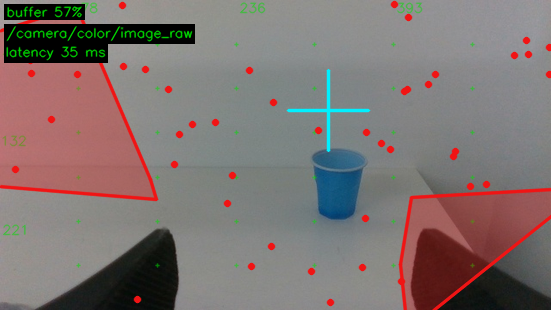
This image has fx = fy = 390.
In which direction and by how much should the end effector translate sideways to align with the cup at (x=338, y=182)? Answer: Probably 71 millimeters to the right.
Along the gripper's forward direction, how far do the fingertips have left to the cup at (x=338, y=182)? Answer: 334 millimeters more.
